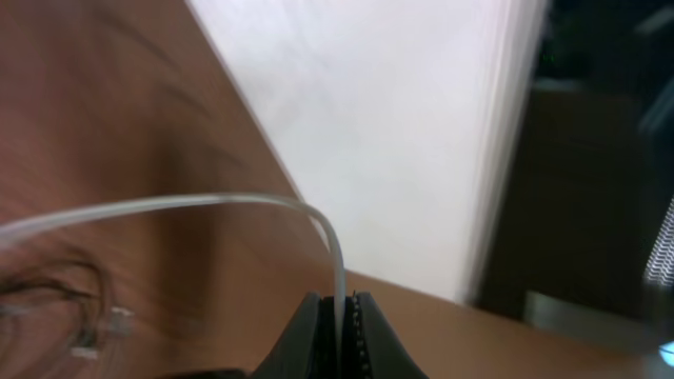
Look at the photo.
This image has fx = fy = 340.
- quick check: the point at column 235, row 162 or the point at column 88, row 337 closer to cam?
= point at column 88, row 337
- Would the point at column 174, row 263 be farther from the viewpoint than the point at column 587, row 92? Return a boolean.
= True
- Tell me if the point at column 111, row 165 is farther away than the point at column 620, row 280. Return a boolean.
= False
- Camera distance of the point at column 577, row 294 in millimeters?
= 812
- Estimate how far the point at column 111, row 165 lies from the point at column 620, row 280 in the physical scene. [millimeters]
= 932
